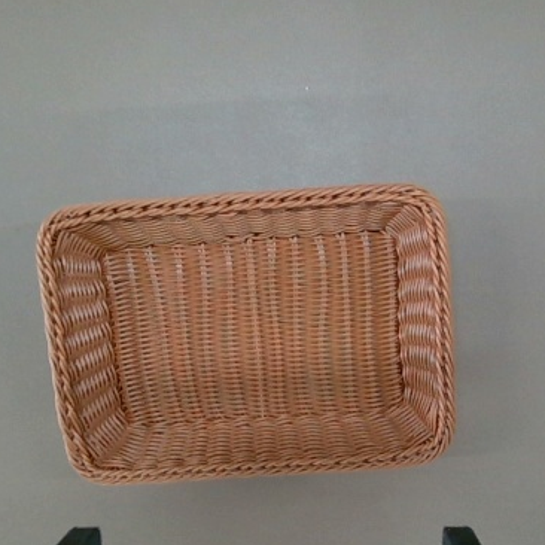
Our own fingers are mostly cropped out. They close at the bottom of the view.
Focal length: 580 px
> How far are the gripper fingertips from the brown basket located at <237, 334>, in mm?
I'd put it at 391 millimeters.
